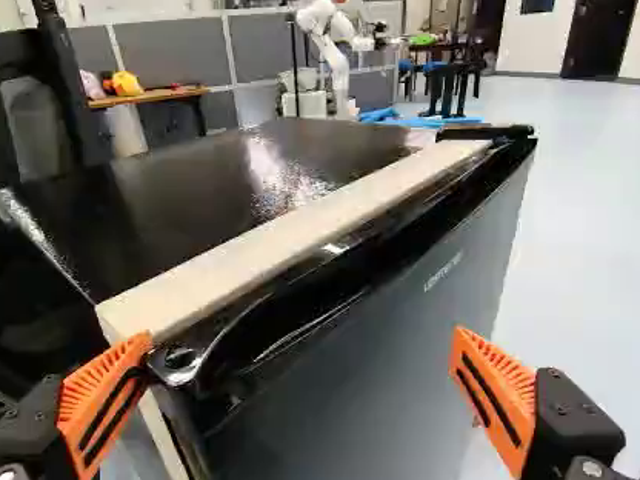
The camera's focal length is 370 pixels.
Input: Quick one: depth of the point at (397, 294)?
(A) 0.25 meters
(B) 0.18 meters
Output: A
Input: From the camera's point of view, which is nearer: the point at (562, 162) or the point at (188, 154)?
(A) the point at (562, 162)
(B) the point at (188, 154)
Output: B
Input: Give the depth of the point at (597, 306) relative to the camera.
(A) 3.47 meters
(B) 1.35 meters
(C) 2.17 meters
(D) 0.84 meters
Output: B
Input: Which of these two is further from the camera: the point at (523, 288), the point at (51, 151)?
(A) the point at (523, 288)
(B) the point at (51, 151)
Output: A
